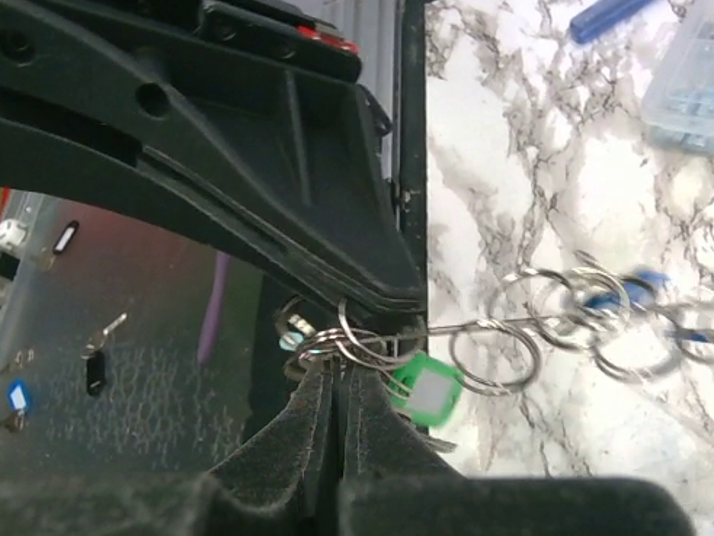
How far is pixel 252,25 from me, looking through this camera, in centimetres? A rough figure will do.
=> 16 centimetres or so.
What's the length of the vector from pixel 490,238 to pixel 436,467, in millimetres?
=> They're about 377 millimetres apart.
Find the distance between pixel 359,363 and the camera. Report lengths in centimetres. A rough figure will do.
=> Around 14 centimetres.
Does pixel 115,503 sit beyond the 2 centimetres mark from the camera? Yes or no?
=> Yes.
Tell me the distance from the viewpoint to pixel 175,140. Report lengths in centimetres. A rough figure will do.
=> 14 centimetres.
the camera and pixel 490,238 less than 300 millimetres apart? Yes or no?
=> No.
